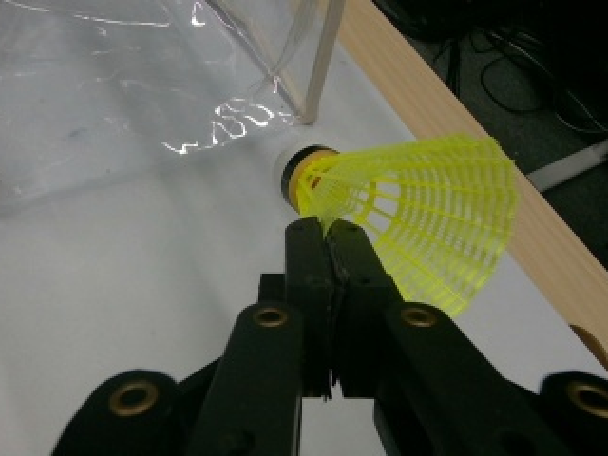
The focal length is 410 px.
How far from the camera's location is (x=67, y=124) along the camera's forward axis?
257 millimetres

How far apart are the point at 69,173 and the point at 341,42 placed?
0.878 feet

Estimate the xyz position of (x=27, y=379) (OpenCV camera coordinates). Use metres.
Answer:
(-0.131, 0.072, 0.189)

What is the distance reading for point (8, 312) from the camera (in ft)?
0.655

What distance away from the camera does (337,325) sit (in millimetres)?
82

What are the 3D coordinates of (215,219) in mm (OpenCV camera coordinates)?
(-54, -5, 253)

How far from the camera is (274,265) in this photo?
0.248m

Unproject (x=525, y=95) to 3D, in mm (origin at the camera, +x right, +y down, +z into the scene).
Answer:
(769, -460, 1463)

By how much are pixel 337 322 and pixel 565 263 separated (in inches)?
12.67

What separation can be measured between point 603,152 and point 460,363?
63.17 inches

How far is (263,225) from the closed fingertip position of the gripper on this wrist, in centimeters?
15.0

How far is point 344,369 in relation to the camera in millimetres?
81

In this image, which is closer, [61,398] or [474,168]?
[474,168]

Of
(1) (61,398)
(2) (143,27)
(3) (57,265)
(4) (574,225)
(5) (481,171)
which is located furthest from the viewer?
(4) (574,225)

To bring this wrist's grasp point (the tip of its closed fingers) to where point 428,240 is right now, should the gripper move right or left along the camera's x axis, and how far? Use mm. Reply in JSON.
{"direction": "right", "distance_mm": 38}

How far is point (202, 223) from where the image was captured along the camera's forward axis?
249 millimetres

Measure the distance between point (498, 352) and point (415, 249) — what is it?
15.5 centimetres

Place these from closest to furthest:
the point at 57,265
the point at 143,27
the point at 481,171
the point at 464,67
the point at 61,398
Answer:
1. the point at 481,171
2. the point at 61,398
3. the point at 57,265
4. the point at 143,27
5. the point at 464,67

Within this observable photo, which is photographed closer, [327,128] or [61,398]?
[61,398]

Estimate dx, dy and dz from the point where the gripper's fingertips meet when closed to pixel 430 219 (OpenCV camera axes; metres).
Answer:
(0.038, -0.009, 0.028)

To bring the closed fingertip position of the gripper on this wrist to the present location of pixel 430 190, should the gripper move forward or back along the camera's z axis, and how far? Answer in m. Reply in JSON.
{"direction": "forward", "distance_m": 0.025}

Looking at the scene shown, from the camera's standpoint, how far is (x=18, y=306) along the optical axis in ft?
0.663

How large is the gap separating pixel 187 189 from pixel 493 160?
0.611 ft

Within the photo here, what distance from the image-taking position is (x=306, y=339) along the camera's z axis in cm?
7.9

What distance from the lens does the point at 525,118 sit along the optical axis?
1.405 metres

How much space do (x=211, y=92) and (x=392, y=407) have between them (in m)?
0.275
